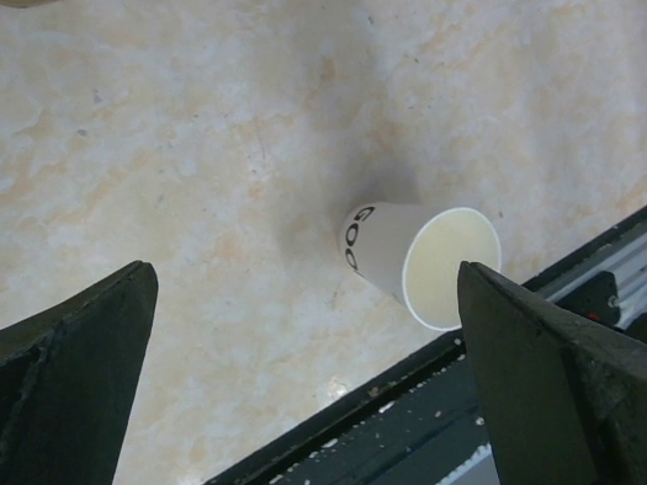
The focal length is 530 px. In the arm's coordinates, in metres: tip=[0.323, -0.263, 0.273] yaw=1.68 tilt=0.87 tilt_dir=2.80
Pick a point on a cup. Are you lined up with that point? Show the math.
Cup: at (406, 241)
Spot straight below the gripper: (141, 193)
Gap right in the picture ≈ 0.153 m
Gap up in the picture ≈ -0.031 m
Picture right, in the arm's axes = (cos(yaw), sin(yaw)) = (cos(1.68), sin(1.68)) = (-0.109, 0.994)
Picture up, in the arm's axes = (-sin(yaw), cos(yaw)) = (-0.994, -0.109)
Move = gap right × picture right + gap up × picture up = 0.153 × (-0.109, 0.994) + (-0.031) × (-0.994, -0.109) = (0.014, 0.155) m
Goal = tip + move = (0.323, -0.263) + (0.014, 0.155) = (0.337, -0.108) m
Length of the move = √(0.014² + 0.155²) = 0.156 m
Lined up (within 0.02 m)? 0.156 ≥ 0.02, so no
